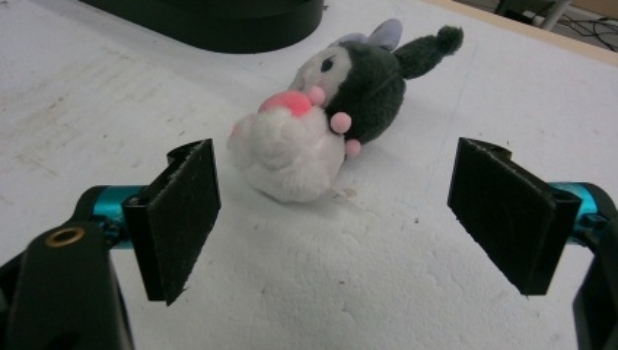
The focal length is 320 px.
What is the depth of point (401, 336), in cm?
13.9
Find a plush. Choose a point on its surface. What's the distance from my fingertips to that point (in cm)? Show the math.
Where the fingertips would meet: pixel (333, 193), depth ≈ 11.2 cm
Plush: pixel (312, 126), depth ≈ 14.7 cm
Ahead = object depth - fingertip depth = 14.7 - 11.2 = 3.5 cm
Right of the fingertips ≈ -0.7 cm
Down from the fingertips ≈ -2.9 cm
Distance = √(ahead² + right² + down²) = √(3.5² + (-0.7)² + (-2.9)²) = 4.6 cm
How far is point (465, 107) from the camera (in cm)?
23.5
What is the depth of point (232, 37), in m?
0.239
